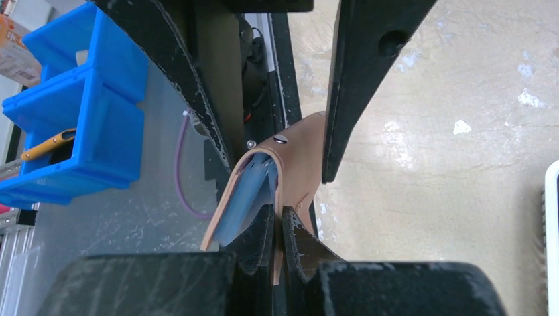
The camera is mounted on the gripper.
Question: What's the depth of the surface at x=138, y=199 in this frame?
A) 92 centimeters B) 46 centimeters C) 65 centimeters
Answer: B)

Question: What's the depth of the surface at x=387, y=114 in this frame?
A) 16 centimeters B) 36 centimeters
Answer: B)

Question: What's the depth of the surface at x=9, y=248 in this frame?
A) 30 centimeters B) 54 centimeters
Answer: B)

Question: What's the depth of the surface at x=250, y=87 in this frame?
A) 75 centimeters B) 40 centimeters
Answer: B)

